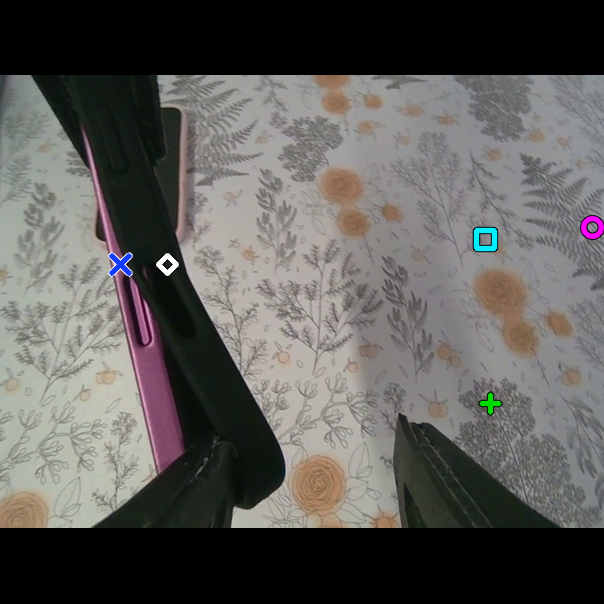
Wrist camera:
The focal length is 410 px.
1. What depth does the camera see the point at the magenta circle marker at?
Approximately 376 mm.
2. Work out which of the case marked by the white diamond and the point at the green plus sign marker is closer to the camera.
The case marked by the white diamond.
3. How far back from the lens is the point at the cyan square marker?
Approximately 367 mm.
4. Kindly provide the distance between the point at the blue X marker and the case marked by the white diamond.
Approximately 10 mm.
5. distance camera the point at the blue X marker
Approximately 94 mm.
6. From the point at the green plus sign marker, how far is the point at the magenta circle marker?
Approximately 209 mm.
